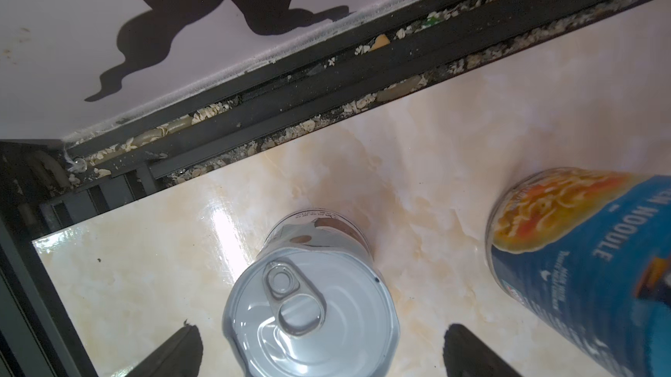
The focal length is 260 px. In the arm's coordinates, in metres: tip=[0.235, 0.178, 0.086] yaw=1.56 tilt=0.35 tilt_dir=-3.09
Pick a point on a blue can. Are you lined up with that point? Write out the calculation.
Blue can: pixel (586, 232)
Going straight down, the gripper lands at: (317, 318)
Gap right in the picture ~ 0.112 m
Gap up in the picture ~ 0.034 m
Picture right, in the arm's axes = (cos(yaw), sin(yaw)) = (cos(1.56), sin(1.56)) = (0.011, 1.000)
Picture up, in the arm's axes = (-sin(yaw), cos(yaw)) = (-1.000, 0.011)
Move = gap right * picture right + gap up * picture up = 0.112 * (0.011, 1.000) + 0.034 * (-1.000, 0.011) = (-0.033, 0.112) m
Goal = tip + move = (0.235, 0.178) + (-0.033, 0.112) = (0.202, 0.290) m
Length of the move = sqrt((-0.033)**2 + 0.112**2) = 0.117 m
Lined up (within 0.02 m)? 0.117 >= 0.02, so no
